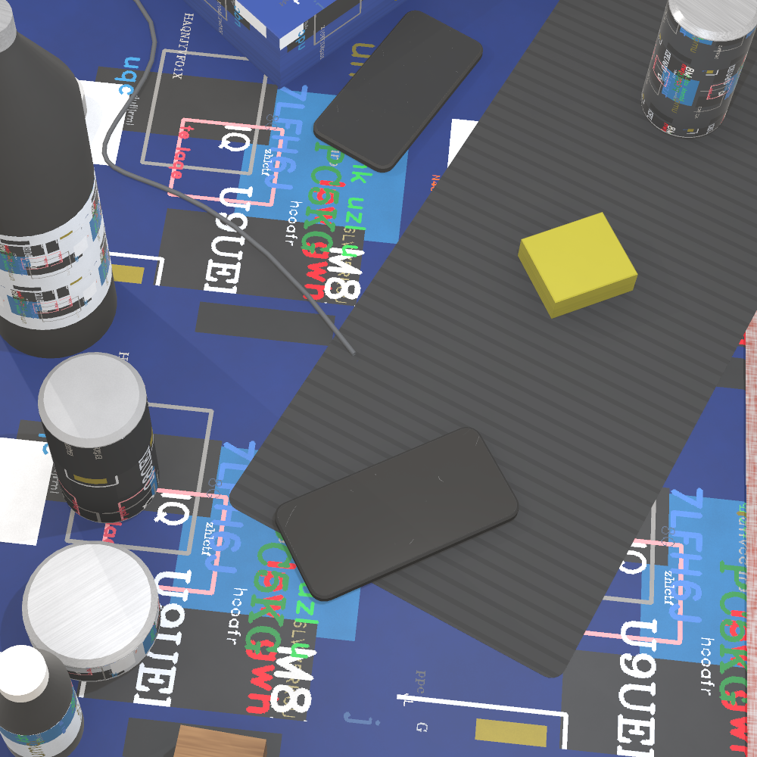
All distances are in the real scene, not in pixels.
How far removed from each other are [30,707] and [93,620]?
0.09 metres

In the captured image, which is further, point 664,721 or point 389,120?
point 389,120

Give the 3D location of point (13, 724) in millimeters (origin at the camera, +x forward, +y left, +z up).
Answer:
(1005, 212, -201)

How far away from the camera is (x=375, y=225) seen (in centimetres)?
127.2

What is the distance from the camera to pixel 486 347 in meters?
1.23

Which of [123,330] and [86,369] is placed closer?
[86,369]

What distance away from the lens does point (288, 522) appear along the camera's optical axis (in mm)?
1147

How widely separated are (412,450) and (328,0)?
355 mm

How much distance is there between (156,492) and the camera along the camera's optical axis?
1.16 m

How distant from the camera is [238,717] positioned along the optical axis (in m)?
1.09

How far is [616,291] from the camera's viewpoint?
4.078ft

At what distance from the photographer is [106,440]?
104.7 centimetres

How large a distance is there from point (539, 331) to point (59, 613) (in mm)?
392

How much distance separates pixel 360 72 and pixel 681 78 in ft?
0.80

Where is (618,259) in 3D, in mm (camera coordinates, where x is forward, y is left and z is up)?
(1238, -172, 85)

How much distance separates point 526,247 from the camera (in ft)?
4.07

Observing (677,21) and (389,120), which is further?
(389,120)
